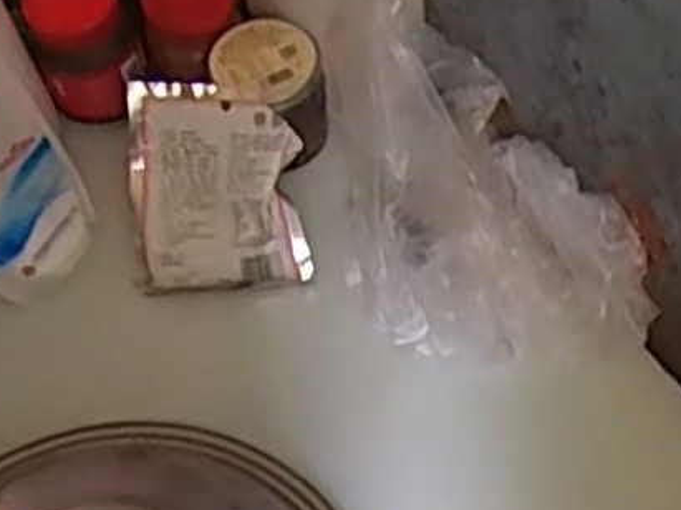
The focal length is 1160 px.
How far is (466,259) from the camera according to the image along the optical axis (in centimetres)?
75.0

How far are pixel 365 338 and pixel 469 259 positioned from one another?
0.17 metres

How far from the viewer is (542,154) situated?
83.5 cm

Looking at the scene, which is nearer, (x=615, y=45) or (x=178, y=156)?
(x=615, y=45)

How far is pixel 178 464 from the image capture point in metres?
0.81

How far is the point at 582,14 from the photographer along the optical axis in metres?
0.71

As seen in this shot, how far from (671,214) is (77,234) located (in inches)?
18.43

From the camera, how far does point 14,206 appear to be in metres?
0.91

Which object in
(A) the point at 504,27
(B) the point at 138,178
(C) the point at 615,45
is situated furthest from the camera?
(B) the point at 138,178

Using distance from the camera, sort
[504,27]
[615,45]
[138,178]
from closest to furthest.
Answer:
1. [615,45]
2. [504,27]
3. [138,178]

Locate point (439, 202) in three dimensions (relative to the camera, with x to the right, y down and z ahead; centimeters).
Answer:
(6.5, -3.4, 76.2)

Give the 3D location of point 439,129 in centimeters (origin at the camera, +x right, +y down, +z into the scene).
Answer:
(6.6, -8.2, 76.8)

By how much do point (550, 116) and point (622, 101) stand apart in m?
0.10

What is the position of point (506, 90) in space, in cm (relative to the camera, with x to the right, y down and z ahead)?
(12.2, -12.1, 85.4)

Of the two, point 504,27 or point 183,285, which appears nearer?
point 504,27

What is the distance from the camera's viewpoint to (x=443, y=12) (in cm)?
86.7

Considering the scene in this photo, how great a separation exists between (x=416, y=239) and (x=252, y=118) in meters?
0.19

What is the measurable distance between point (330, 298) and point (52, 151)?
0.24 meters

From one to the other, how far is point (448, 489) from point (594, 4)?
0.36 metres

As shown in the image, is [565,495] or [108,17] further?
[108,17]

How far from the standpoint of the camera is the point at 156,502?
78.8 cm

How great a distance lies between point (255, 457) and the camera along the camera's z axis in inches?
32.65

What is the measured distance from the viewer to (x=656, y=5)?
0.64m
